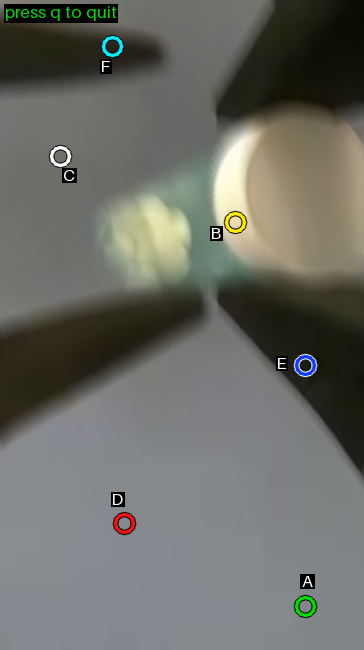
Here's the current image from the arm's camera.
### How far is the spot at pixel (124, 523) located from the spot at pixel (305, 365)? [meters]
0.255 m

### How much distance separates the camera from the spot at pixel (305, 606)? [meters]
0.275 m

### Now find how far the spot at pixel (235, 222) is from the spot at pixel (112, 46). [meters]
0.046 m

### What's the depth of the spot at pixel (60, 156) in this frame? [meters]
0.328 m

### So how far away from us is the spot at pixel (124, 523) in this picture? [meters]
0.311 m

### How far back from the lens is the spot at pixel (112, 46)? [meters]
0.112 m

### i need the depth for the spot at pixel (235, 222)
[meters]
0.091 m

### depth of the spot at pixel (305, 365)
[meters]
0.075 m

